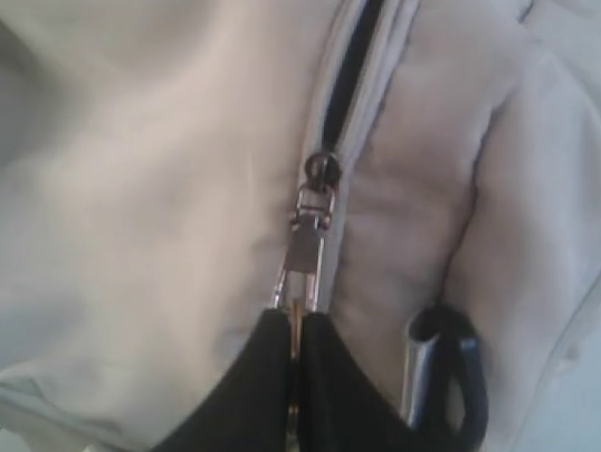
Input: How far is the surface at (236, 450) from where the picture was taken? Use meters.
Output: 0.069
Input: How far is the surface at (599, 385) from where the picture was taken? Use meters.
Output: 0.287
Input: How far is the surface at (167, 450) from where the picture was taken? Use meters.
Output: 0.069
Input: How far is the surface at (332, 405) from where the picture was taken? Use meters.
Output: 0.082
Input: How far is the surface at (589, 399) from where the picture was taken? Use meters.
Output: 0.287
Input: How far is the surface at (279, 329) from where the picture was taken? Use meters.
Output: 0.106
